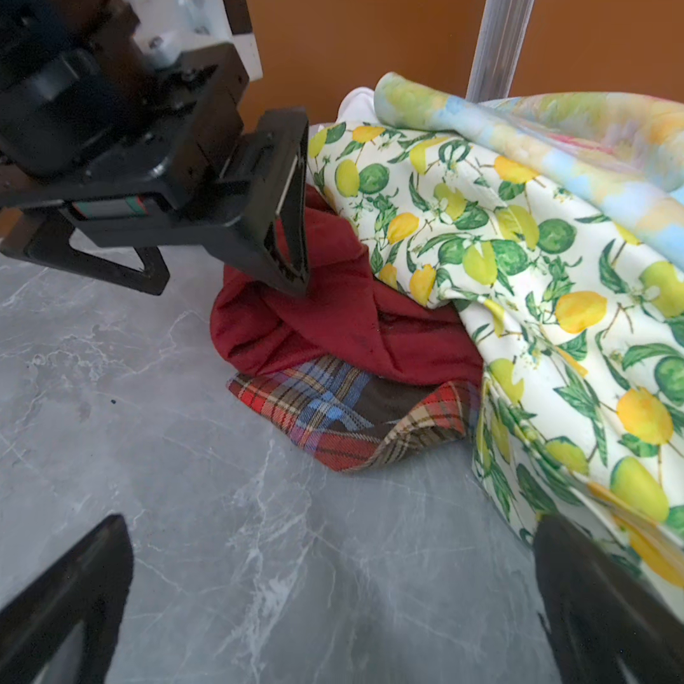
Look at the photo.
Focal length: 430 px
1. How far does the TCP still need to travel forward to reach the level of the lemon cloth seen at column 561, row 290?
Around 0.126 m.
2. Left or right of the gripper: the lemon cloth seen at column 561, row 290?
Right.
